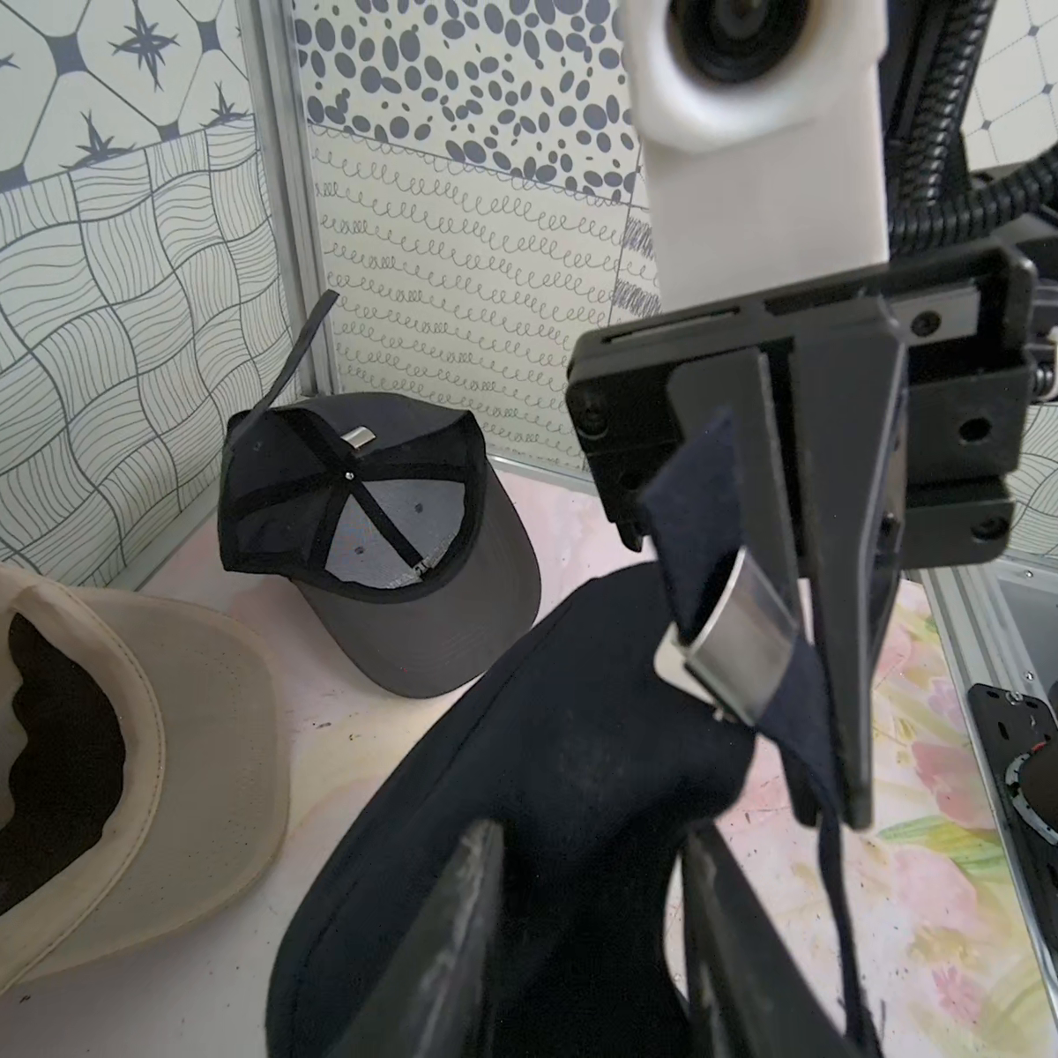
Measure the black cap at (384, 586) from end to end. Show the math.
Physical span ≈ 23.2 cm
Edges: (342, 394), (409, 697)
Apparent span = √((409 − 342)² + (697 − 394)²) = 310 px
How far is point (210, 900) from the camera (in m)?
0.328
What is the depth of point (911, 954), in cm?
38.8
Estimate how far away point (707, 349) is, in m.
0.127
